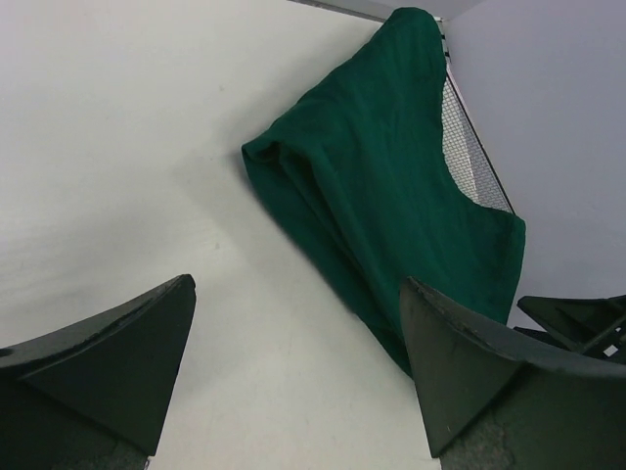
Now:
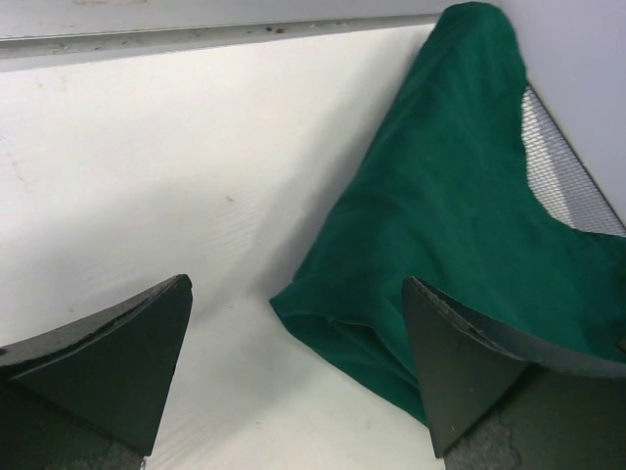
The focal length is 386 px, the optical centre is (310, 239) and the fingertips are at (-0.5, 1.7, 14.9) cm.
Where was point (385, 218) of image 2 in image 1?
[326, 104]
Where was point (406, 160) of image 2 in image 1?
[346, 79]
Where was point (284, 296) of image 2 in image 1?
[255, 139]
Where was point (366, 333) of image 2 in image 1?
[307, 173]
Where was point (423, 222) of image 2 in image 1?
[351, 115]
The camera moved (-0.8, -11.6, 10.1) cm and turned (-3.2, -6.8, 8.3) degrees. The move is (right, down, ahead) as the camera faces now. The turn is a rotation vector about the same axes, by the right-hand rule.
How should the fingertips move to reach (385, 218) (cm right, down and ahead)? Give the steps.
In image 1: (326, 104)
Lens distortion: small
With the camera's turn undone = (326, 104) rotated by (3.2, 6.8, -8.3) degrees = (351, 74)
Parallax in y = 74 - 218 = -144 px
Pixels from centre = 74 - 239 = -165 px
Depth = (focal length * move down - pixels from centre * move ahead) / parallax = (386 * (-11.6) - (-165) * 10.1) / (-144) = (-4477.6 - (-1666.5)) / (-144) = -2811.1 / (-144) = 19.5 cm
Right of the camera = (x - centre x) * depth / focal length = (385 - 310) * 19.5 / 386 = 3.8 cm
Down from the camera = (y - centre y) * depth / focal length = (218 - 239) * 19.5 / 386 = -1.1 cm
From the fingertips = (right, down, depth) - fingertips = (3.8, -1.1, 19.5) - (-0.5, 1.7, 14.9) = (4.3, -2.8, 4.6) cm
Is that point where the fingertips would close? no
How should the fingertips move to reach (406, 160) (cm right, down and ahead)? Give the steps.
In image 1: (346, 79)
Lens distortion: small
With the camera's turn undone = (346, 79) rotated by (3.2, 6.8, -8.3) degrees = (368, 43)
Parallax in y = 43 - 160 = -117 px
Pixels from centre = 43 - 239 = -196 px
Depth = (focal length * move down - pixels from centre * move ahead) / parallax = (386 * (-11.6) - (-196) * 10.1) / (-117) = (-4477.6 - (-1979.6)) / (-117) = -2498 / (-117) = 21.4 cm
Right of the camera = (x - centre x) * depth / focal length = (406 - 310) * 21.4 / 386 = 5.3 cm
Down from the camera = (y - centre y) * depth / focal length = (160 - 239) * 21.4 / 386 = -4.4 cm
From the fingertips = (right, down, depth) - fingertips = (5.3, -4.4, 21.4) - (-0.5, 1.7, 14.9) = (5.8, -6.1, 6.5) cm
Is that point where the fingertips would close? no
